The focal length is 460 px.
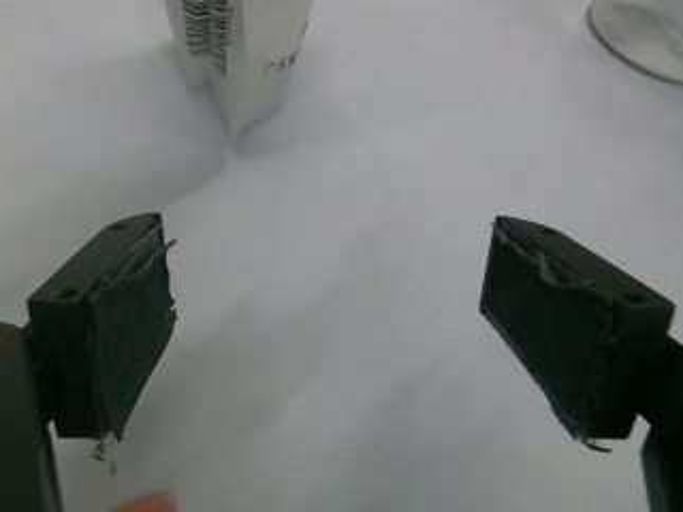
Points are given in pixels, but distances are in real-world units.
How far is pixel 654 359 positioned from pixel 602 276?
0.56 inches

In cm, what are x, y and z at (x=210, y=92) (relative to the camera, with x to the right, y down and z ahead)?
(-5.0, -6.2, 17.2)

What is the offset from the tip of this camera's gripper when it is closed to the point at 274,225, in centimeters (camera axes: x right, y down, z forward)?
(-1.6, -0.5, 4.2)

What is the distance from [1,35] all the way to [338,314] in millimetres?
162

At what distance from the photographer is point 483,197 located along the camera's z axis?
18.1cm

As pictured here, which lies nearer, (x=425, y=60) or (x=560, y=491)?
(x=560, y=491)

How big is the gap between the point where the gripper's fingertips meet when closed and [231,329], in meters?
0.04

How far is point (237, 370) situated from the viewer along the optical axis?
0.12 metres

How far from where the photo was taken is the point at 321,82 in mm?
192

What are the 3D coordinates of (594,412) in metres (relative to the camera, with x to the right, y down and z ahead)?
(0.040, 0.025, 0.078)

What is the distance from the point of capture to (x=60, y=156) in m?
0.14

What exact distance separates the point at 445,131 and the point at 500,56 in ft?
0.23

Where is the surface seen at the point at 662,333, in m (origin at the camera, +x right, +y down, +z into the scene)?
(0.048, 0.012, 0.075)

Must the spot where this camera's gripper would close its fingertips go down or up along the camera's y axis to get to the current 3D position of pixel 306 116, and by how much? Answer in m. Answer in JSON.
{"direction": "up", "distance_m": 0.050}

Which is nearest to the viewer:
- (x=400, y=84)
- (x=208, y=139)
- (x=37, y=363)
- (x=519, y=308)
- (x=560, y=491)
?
(x=37, y=363)

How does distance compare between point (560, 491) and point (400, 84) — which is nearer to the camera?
point (560, 491)

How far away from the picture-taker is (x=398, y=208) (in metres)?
0.17

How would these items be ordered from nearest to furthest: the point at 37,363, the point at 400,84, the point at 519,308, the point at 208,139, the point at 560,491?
the point at 37,363 → the point at 519,308 → the point at 560,491 → the point at 208,139 → the point at 400,84

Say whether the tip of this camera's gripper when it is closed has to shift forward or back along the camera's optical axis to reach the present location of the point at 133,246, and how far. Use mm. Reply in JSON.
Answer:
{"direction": "back", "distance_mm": 26}

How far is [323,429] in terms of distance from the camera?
0.12 m

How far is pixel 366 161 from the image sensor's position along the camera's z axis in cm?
17.5

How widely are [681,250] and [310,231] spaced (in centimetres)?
15.0

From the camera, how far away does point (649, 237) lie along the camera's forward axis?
7.65 inches

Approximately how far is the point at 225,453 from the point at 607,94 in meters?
0.24

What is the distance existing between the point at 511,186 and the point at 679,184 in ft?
0.29

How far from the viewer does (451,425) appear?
0.13m

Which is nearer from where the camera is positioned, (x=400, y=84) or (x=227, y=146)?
(x=227, y=146)
